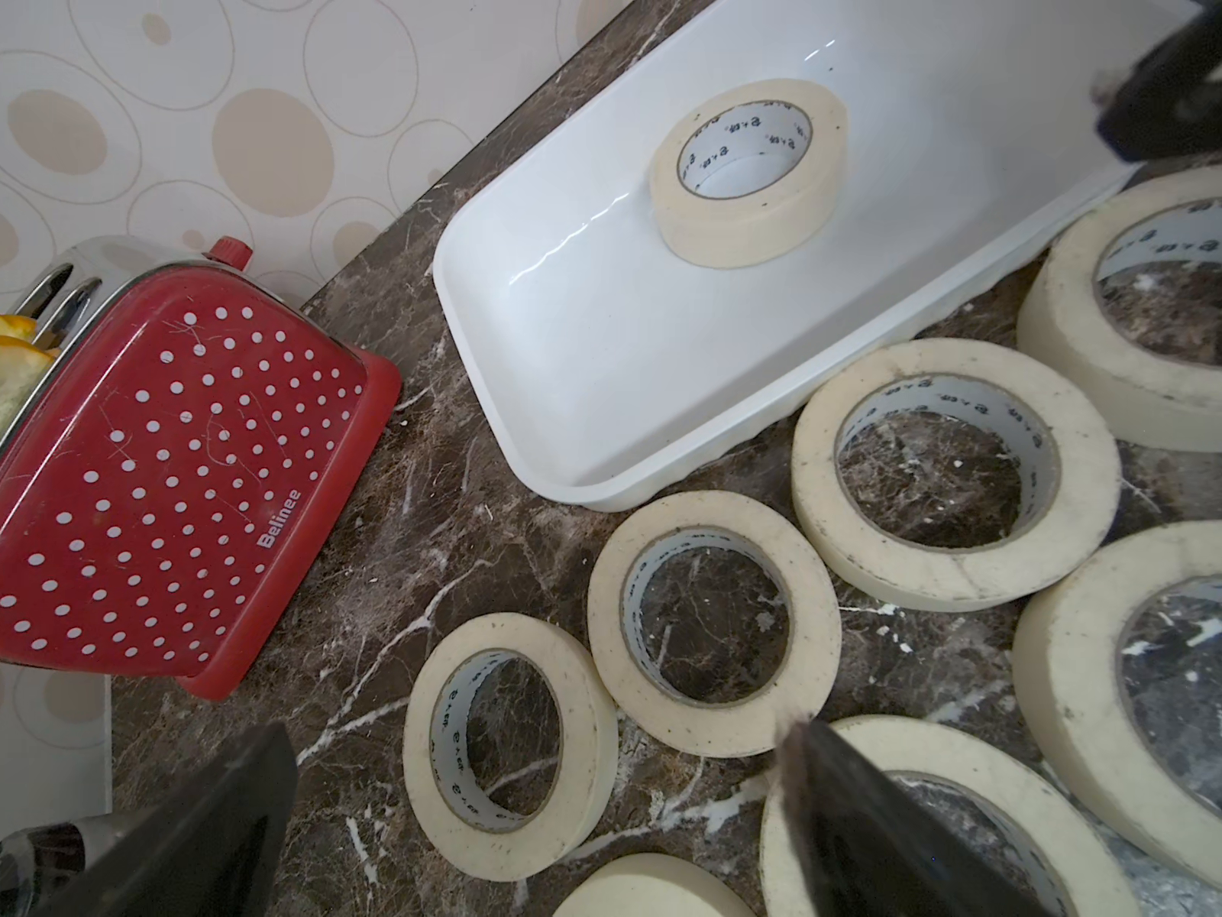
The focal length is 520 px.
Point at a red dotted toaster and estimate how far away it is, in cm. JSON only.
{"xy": [132, 539], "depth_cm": 30.2}
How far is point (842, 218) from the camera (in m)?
0.324
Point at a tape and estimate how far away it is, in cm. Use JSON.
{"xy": [1058, 679], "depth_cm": 18.9}
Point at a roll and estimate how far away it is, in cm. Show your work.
Position in the image: (967, 380)
Edge pixels: (955, 339), (955, 611)
Span in the image = 611 - 339 = 272 px
True span ~ 11.7 cm
Distance from the camera = focal length * true span / span in the image = 520 * 11.7 / 272 = 22.4 cm
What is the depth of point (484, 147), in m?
0.516
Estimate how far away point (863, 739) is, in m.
0.206
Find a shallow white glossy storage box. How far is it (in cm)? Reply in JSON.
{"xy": [636, 358], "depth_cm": 35.1}
